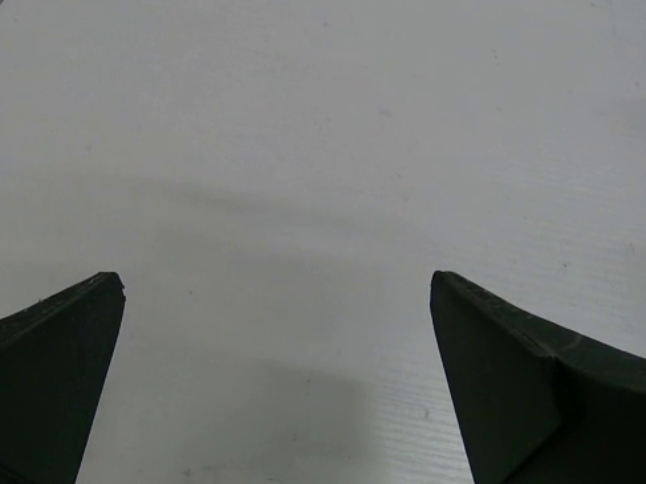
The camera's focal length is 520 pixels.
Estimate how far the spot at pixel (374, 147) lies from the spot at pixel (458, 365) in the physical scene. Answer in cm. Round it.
About 16 centimeters.
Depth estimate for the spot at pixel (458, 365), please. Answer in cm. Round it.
About 13 centimeters.
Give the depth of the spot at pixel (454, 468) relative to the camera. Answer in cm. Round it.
About 19 centimeters.
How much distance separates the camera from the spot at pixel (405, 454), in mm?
About 194 millimeters.
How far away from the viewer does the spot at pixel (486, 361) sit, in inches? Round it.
About 4 inches.
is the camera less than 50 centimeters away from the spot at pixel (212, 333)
Yes.
